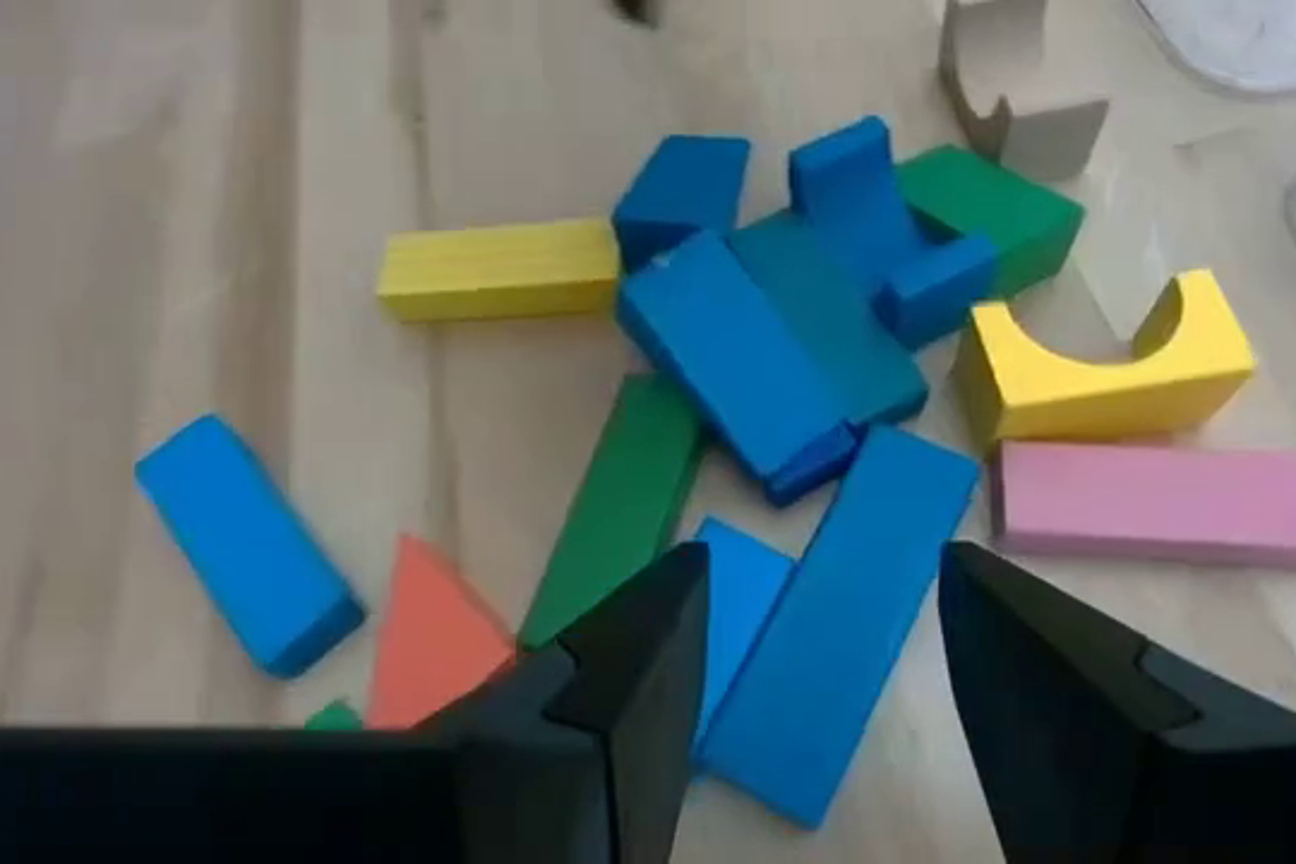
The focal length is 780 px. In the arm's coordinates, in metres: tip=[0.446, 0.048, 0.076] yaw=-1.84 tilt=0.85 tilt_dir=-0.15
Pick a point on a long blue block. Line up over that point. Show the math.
Long blue block: at (836, 610)
Going straight down, the gripper lands at: (847, 672)
Offset right in the picture ~ -0.002 m
Offset up in the picture ~ 0.014 m
Picture right, in the arm's axes = (cos(yaw), sin(yaw)) = (cos(-1.84), sin(-1.84)) = (-0.266, -0.964)
Picture up, in the arm's axes = (-sin(yaw), cos(yaw)) = (0.964, -0.266)
Move = offset right * picture right + offset up * picture up = -0.002 * (-0.266, -0.964) + 0.014 * (0.964, -0.266) = (0.014, -0.002) m
Goal = tip + move = (0.446, 0.048) + (0.014, -0.002) = (0.460, 0.046) m
Distance to move = sqrt(0.014**2 + (-0.002)**2) = 0.014 m
Already lined up (within 0.02 m)? 0.014 < 0.02, so yes
